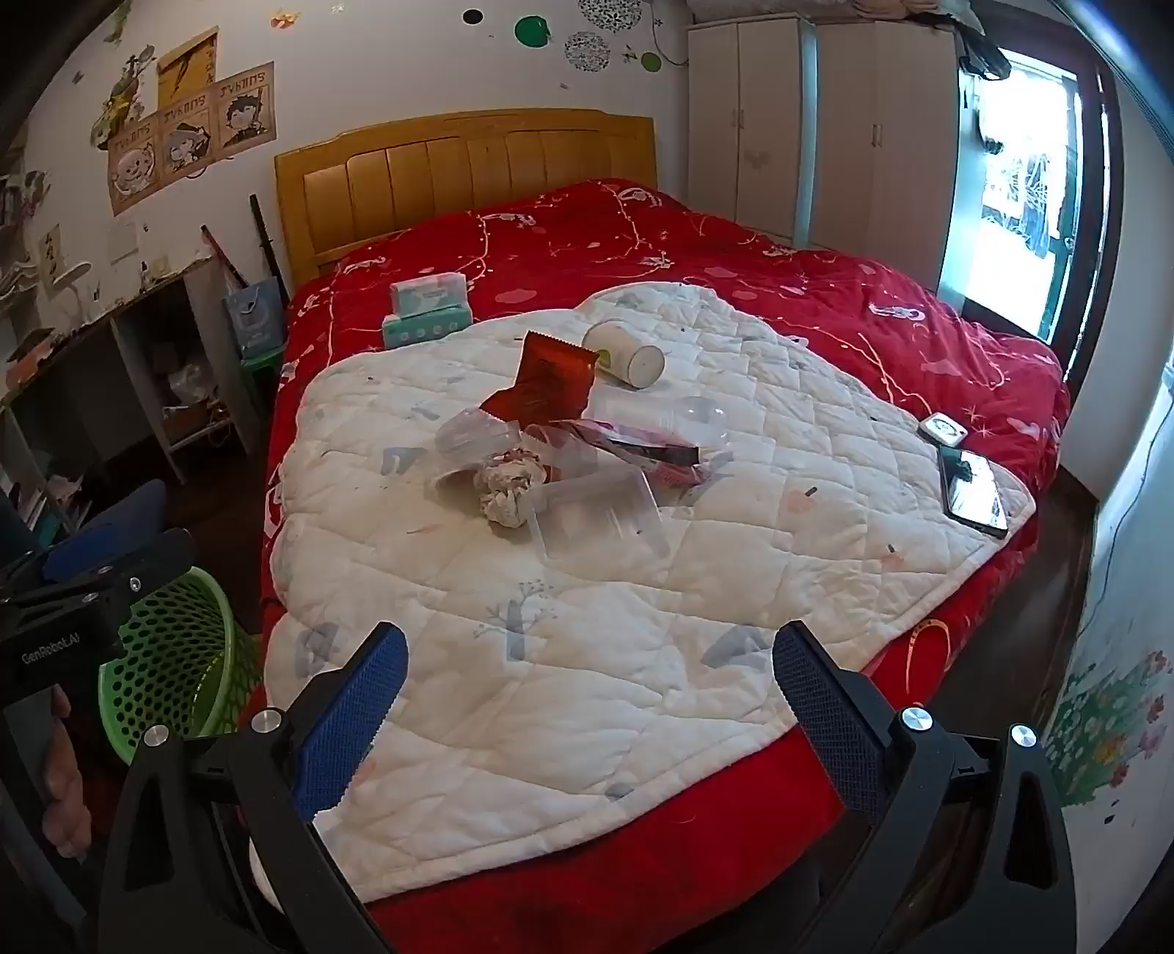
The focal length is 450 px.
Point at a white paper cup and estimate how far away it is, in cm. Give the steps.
Pixel: (637, 362)
Edges: (610, 373), (636, 337)
Span in pixels = √((636 - 610)² + (373 - 337)²) = 44 px
Physical span ≈ 5.1 cm
Distance from the camera = focal length × physical span / span in pixels = 450 × 5.1 / 44 = 52.2 cm
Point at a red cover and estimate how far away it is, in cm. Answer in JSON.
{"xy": [646, 882], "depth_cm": 14.4}
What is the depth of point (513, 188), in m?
1.613
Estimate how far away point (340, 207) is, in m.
1.318
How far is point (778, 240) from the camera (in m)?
1.778
